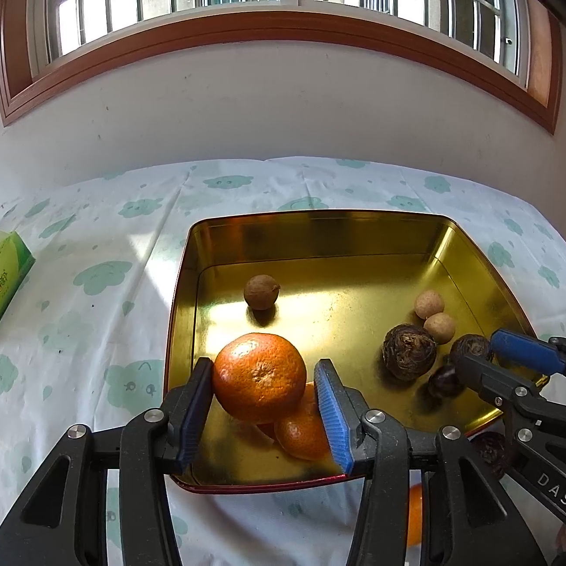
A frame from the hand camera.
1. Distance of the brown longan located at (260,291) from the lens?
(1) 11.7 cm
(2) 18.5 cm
2
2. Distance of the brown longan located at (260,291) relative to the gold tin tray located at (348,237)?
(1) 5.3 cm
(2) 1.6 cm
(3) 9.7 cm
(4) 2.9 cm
3
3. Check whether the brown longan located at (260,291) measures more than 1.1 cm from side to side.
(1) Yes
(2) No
1
